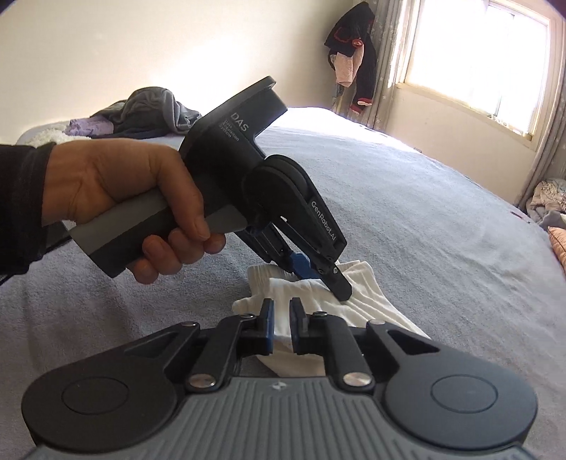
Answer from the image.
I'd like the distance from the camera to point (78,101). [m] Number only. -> 1.112
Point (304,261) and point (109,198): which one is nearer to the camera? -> point (109,198)
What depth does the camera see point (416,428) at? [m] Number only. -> 0.037
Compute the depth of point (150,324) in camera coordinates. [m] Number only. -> 0.202
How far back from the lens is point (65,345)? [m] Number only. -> 0.154
